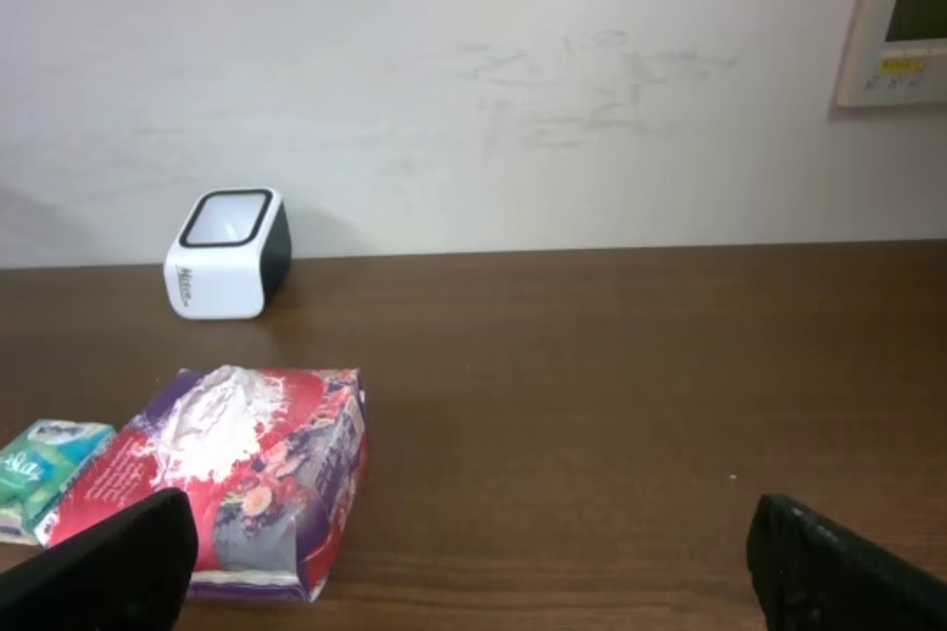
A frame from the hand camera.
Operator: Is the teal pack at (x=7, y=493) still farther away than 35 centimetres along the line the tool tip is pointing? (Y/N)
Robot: N
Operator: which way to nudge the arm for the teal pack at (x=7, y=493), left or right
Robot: left
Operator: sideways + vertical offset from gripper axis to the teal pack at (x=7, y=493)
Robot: left 24.9 centimetres, down 14.3 centimetres
